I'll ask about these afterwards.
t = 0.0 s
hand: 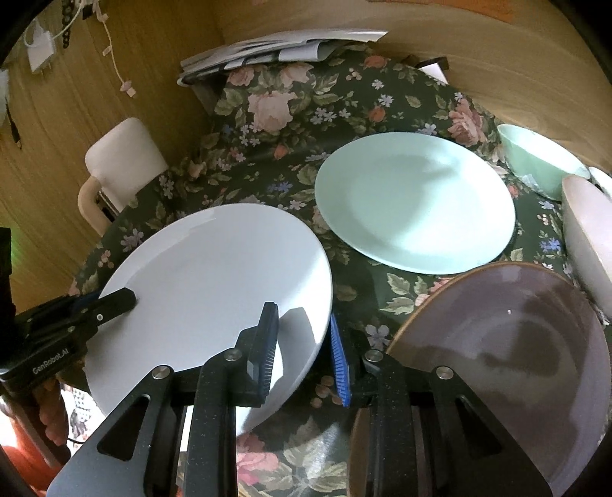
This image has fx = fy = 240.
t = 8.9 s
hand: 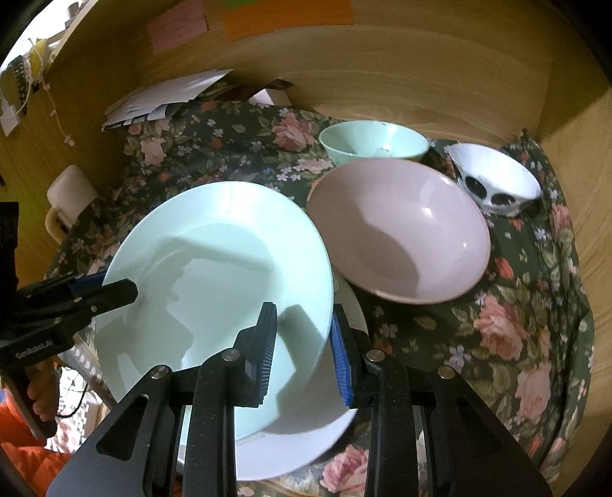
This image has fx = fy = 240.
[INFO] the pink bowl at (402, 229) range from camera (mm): 220
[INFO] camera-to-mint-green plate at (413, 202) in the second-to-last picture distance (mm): 186
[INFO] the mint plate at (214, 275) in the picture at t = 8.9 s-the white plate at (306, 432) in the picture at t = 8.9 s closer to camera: white plate
